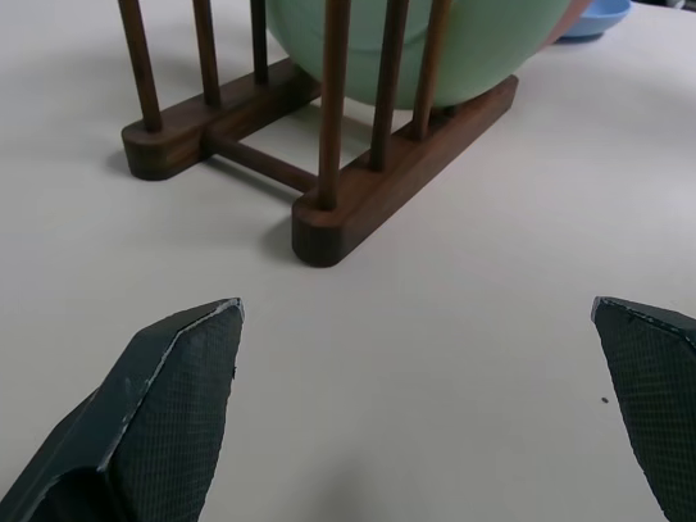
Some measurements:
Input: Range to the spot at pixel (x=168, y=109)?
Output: Roughly 9.6in.
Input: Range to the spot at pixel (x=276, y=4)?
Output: Roughly 10.1in.
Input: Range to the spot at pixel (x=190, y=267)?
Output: Roughly 7.4in.
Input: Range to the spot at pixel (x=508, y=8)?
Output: Roughly 7.8in.
